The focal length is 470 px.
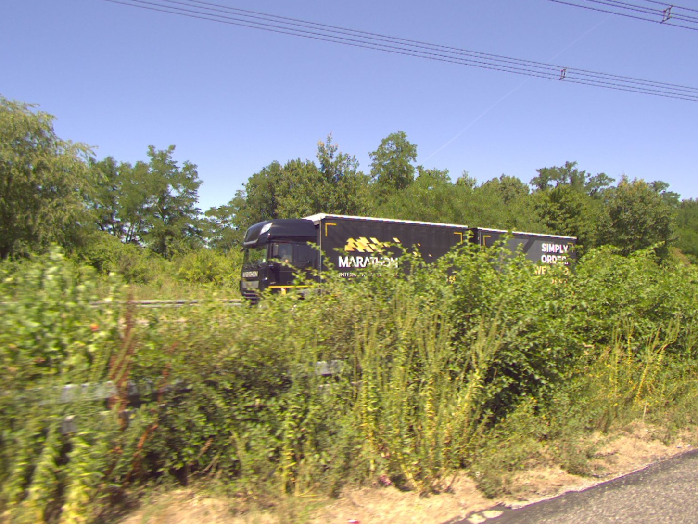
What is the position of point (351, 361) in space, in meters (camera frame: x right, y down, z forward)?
(0.02, 0.69, 3.44)

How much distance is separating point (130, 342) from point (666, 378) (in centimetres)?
542

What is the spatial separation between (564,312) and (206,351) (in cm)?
364

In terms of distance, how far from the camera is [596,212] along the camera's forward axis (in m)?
55.6

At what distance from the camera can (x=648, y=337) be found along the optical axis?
5029mm

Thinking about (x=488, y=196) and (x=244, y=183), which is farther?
(x=244, y=183)

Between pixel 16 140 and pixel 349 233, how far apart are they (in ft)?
70.9

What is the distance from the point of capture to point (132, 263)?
27867mm

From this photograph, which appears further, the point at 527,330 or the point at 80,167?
the point at 80,167

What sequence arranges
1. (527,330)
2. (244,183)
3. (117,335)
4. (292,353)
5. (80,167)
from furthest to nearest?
(244,183), (80,167), (527,330), (292,353), (117,335)

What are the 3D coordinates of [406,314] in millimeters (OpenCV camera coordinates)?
(488, 434, 4080)

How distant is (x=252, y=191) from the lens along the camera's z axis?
5777 cm

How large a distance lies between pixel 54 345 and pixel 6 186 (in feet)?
89.0

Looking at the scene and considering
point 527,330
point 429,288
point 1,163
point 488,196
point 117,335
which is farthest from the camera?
point 488,196

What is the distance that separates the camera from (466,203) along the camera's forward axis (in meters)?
36.6

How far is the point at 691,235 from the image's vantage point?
7096 cm

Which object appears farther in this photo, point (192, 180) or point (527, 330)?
point (192, 180)

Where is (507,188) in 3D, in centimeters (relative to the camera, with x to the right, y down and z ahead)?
(2515, -1124, 7712)

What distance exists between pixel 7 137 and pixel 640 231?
56053 mm

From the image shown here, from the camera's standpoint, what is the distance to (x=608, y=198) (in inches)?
2194

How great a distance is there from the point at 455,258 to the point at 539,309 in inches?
39.9

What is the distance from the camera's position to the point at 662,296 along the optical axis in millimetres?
6030

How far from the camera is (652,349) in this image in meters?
5.58
